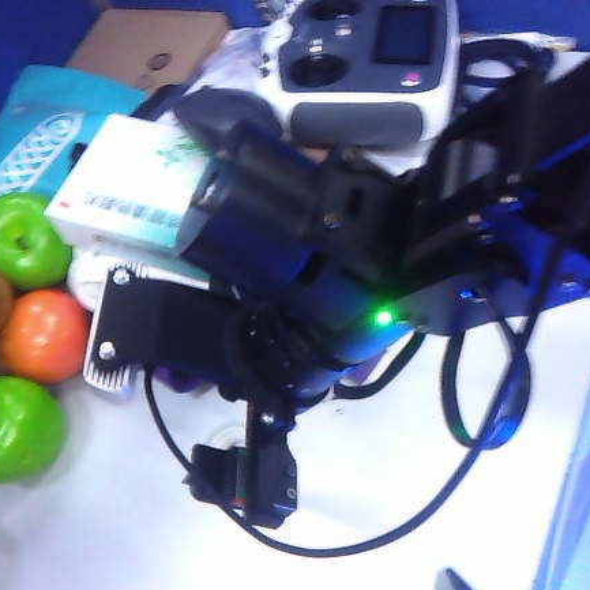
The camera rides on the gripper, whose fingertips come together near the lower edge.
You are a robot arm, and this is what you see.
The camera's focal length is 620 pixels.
* **tool tip to the mouse along axis:** 0.403 m
* **lateral correction for the green apple at (6, 435):** left
* **tool tip to the green apple at (6, 435) along axis:** 0.289 m
